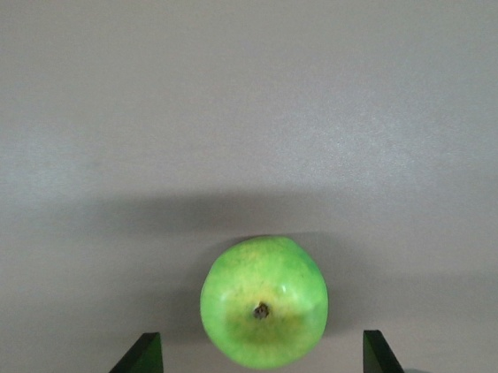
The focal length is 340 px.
Along the camera's viewing axis, the apple @ (264, 300) is 18.5 cm out.
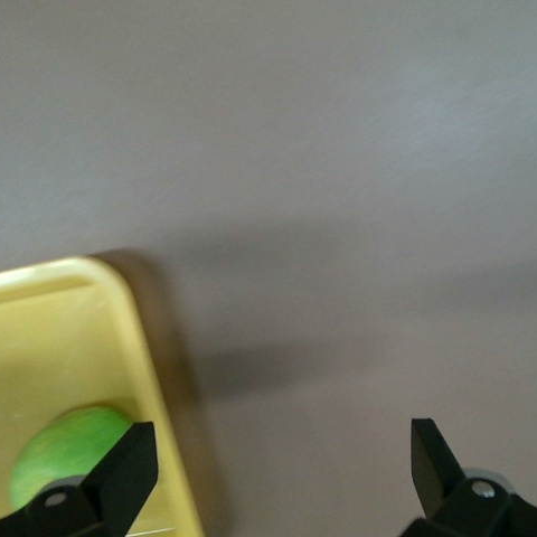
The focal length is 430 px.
Along the camera's viewing axis, the apple is 27.6 cm out.
